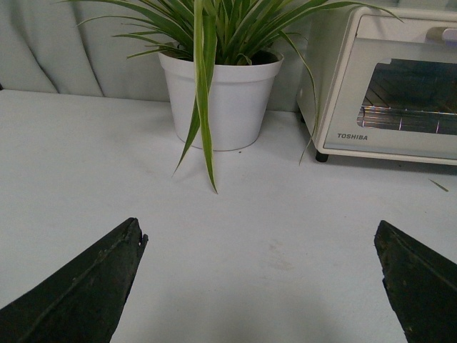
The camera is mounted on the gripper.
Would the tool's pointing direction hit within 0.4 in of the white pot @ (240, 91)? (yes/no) No.
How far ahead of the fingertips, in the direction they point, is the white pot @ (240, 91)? Around 292 mm forward.
